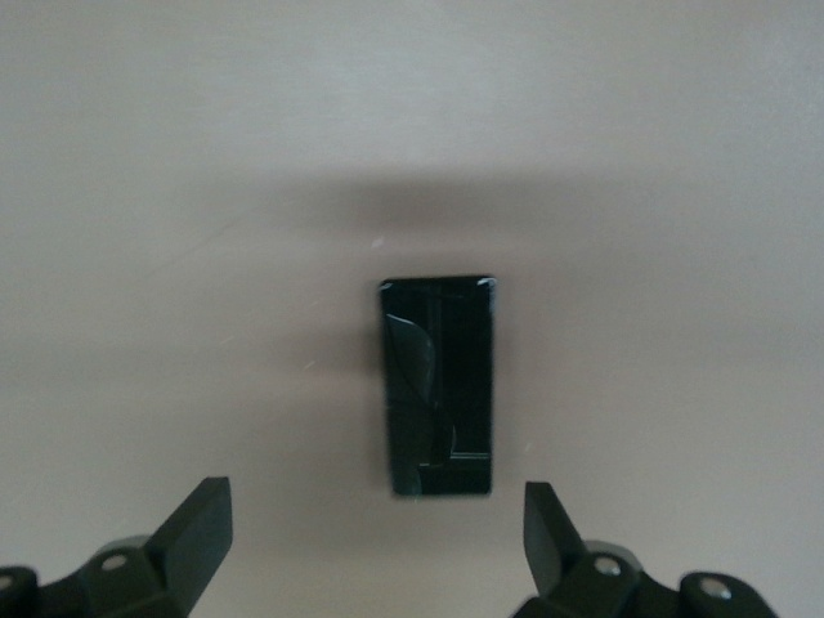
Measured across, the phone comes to 6.9 cm.
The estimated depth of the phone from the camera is 32.1 cm.
